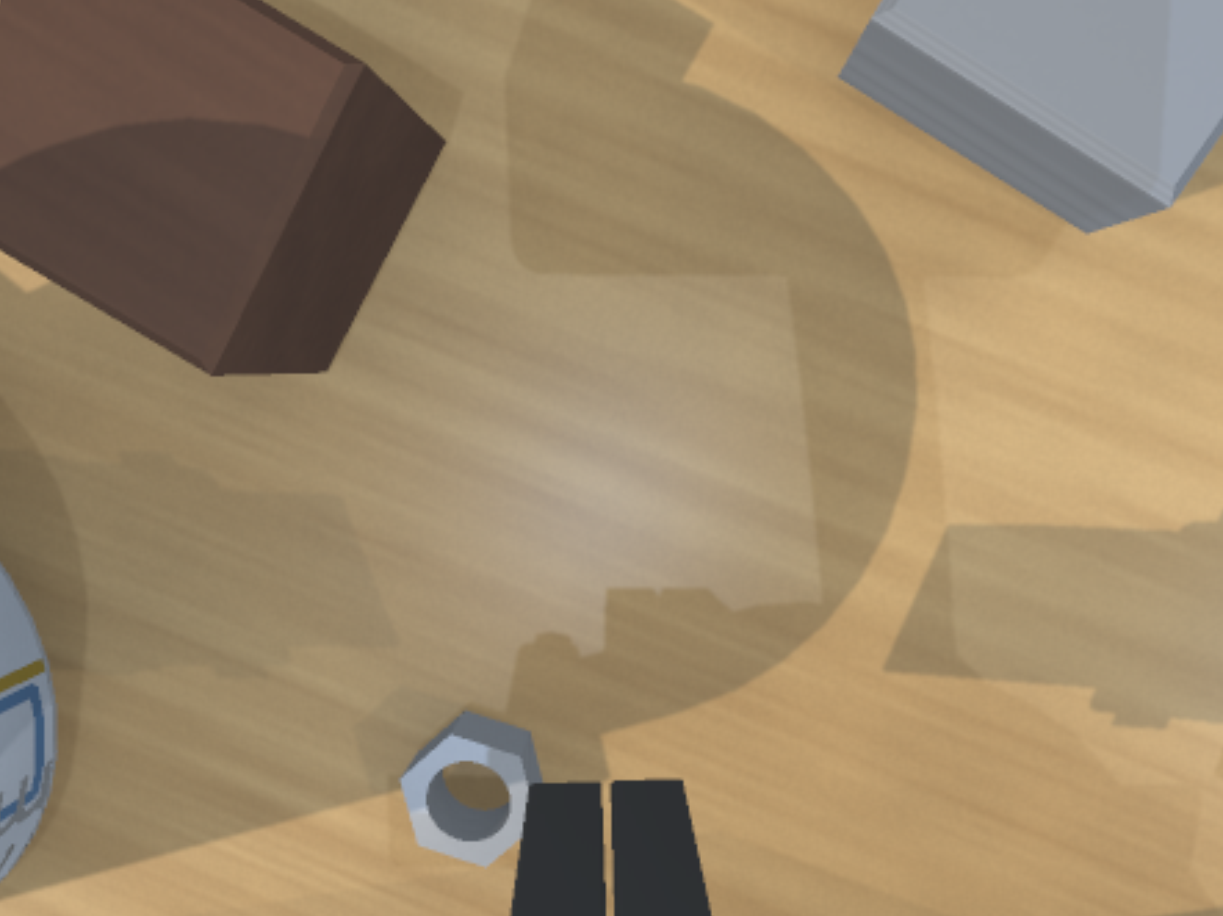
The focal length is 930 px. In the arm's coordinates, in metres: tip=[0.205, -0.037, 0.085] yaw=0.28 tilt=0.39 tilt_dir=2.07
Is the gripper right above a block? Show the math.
Block: pixel (178, 148)
Going straight down, the gripper lands at: (629, 695)
Gap right in the image ≈ -0.038 m
Gap up in the image ≈ 0.064 m
Image right, in the arm's axes = (cos(yaw), sin(yaw)) = (cos(0.28), sin(0.28)) = (0.961, 0.276)
Image up, in the arm's axes = (-sin(yaw), cos(yaw)) = (-0.276, 0.961)
Move = gap right × image right + gap up × image up = -0.038 × (0.961, 0.276) + 0.064 × (-0.276, 0.961) = (-0.054, 0.051) m
New position = tip + move = (0.205, -0.037) + (-0.054, 0.051) = (0.151, 0.014) m
Distance to move = √((-0.054)² + 0.051²) = 0.074 m
Lined up (within 0.02 m)? 0.074 ≥ 0.02, so no
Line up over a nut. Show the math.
Nut: pixel (455, 817)
Going straight down, the gripper lands at: (629, 695)
Gap right in the image ≈ -0.023 m
Gap up in the image ≈ -0.016 m
Image right, in the arm's axes = (cos(yaw), sin(yaw)) = (cos(0.28), sin(0.28)) = (0.961, 0.276)
Image up, in the arm's axes = (-sin(yaw), cos(yaw)) = (-0.276, 0.961)
Move = gap right × image right + gap up × image up = -0.023 × (0.961, 0.276) + (-0.016) × (-0.276, 0.961) = (-0.018, -0.022) m
New position = tip + move = (0.205, -0.037) + (-0.018, -0.022) = (0.187, -0.059) m
Distance to move = √((-0.018)² + (-0.022)²) = 0.028 m
Already lined up (within 0.02 m)? 0.028 ≥ 0.02, so no
